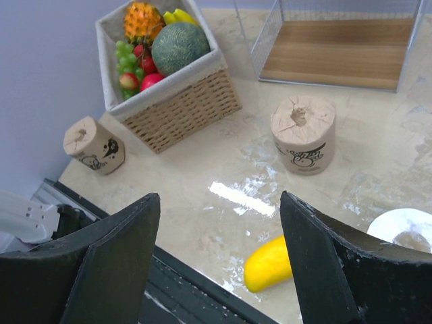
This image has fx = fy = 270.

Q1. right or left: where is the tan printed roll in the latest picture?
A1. Left.

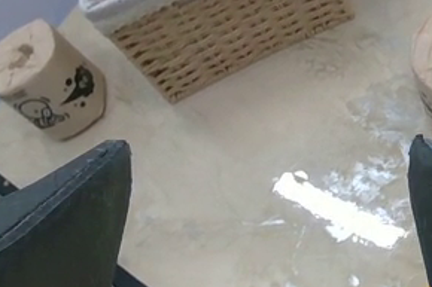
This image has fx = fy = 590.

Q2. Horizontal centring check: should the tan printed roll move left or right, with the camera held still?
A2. Right.

